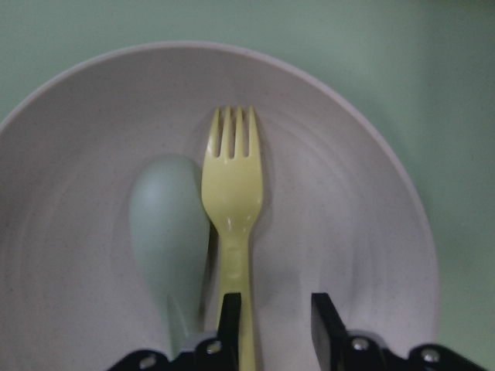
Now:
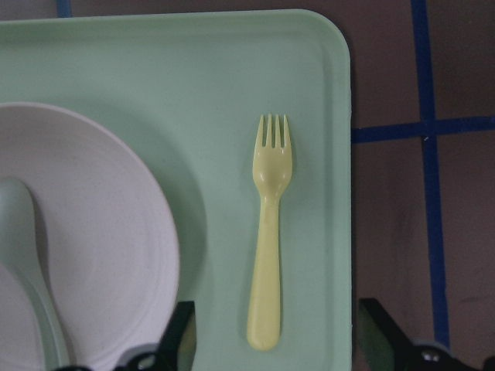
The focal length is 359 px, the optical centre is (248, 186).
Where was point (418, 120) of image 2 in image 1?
out of view
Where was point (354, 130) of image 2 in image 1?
out of view
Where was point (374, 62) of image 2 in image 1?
out of view
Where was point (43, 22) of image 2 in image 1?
out of view
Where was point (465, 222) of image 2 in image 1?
out of view
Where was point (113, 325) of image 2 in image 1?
out of view
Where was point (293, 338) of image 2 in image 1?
out of view
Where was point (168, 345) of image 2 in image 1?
on the gripper
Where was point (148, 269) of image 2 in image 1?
hidden
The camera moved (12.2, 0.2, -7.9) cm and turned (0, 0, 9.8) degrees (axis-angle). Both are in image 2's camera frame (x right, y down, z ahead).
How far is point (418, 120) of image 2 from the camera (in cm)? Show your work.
Match in image 1: out of view, so can't triangulate
Depth ≈ 23.6 cm
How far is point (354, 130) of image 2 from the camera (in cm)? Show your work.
Match in image 1: out of view, so can't triangulate
Depth ≈ 23.8 cm
